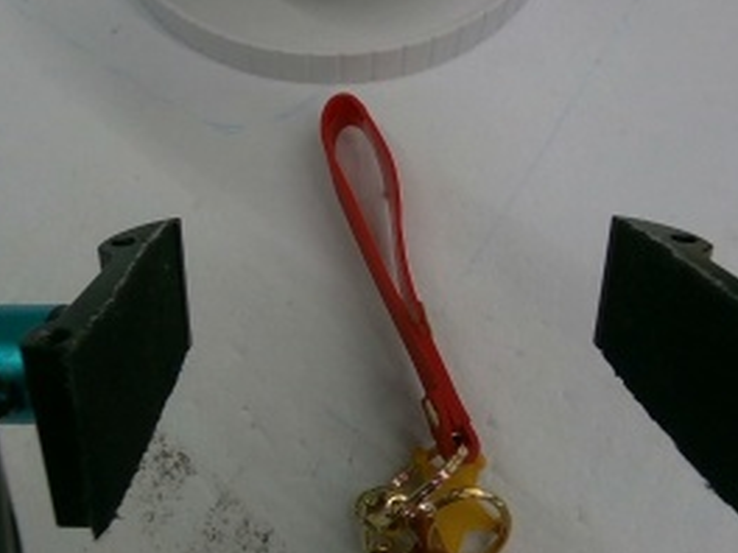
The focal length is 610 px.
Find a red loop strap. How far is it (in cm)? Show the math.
Pixel: (345, 115)
Edge pixels: (338, 95), (456, 450)
Apparent span = √((456 − 338)² + (450 − 95)²) = 374 px
Real span ≈ 10.8 cm
Distance from the camera = focal length × real span / apparent span = 610 × 10.8 / 374 = 17.6 cm
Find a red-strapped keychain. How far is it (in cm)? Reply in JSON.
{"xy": [434, 520], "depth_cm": 14.6}
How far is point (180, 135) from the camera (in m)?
0.197
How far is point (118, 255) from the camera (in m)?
0.084
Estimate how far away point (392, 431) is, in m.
0.162
